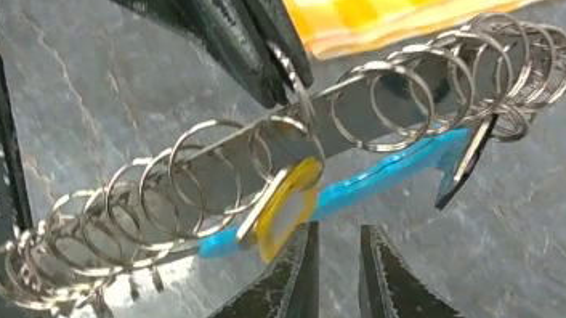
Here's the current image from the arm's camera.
What is the lateral distance, with direction, from the gripper tips to the yellow tag? Measure in cm. Answer: 1 centimetre to the left or so.
i need the depth for the yellow tag
Measure in cm. Answer: I'd say 14 centimetres.
